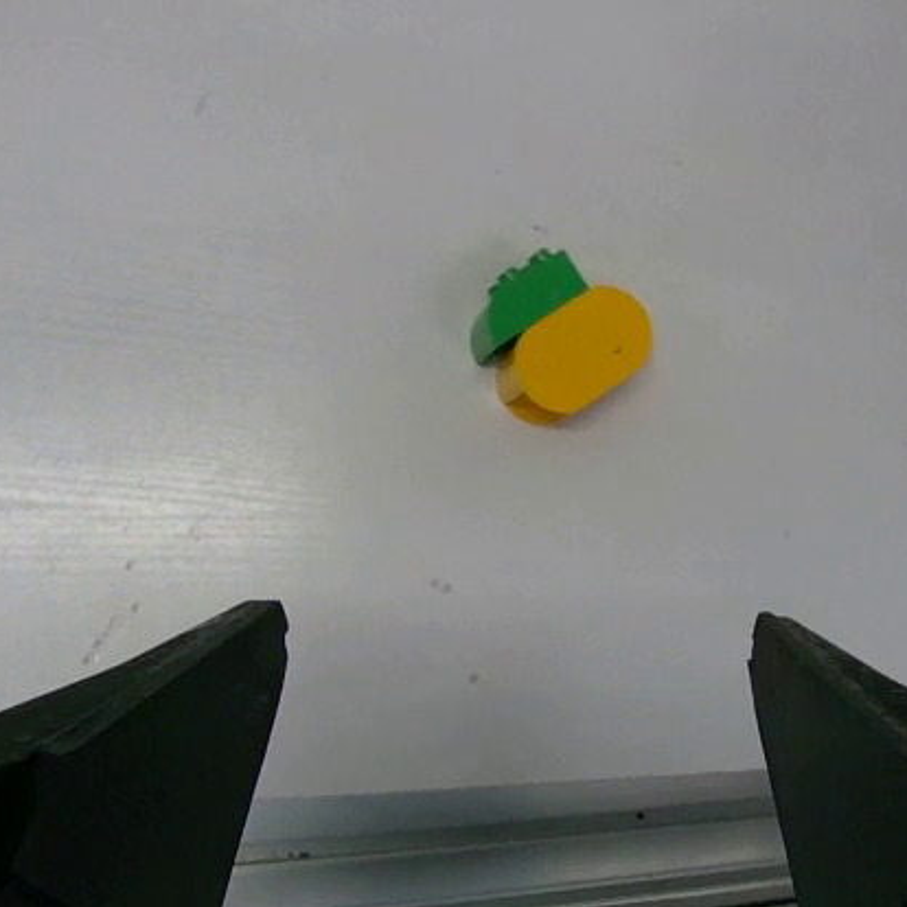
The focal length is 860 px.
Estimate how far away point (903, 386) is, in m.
0.43
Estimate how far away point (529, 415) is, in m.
0.36
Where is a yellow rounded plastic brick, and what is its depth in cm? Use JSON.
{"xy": [588, 345], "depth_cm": 34.3}
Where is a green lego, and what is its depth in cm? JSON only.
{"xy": [531, 290], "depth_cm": 33.7}
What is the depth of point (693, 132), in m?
0.40
